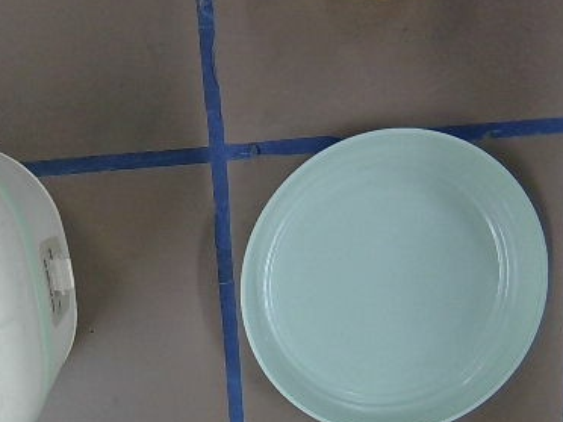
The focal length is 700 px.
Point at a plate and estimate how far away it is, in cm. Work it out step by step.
Position in the image: (394, 274)
Edges: (242, 282), (547, 282)
Span in pixels = 547 − 242 = 305 px
Actual span ≈ 20.0 cm
Depth = focal length × actual span / span in pixels = 700 × 20.0 / 305 = 45.9 cm
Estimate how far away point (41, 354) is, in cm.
30.9
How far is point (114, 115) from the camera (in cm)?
44.4
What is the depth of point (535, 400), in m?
0.50
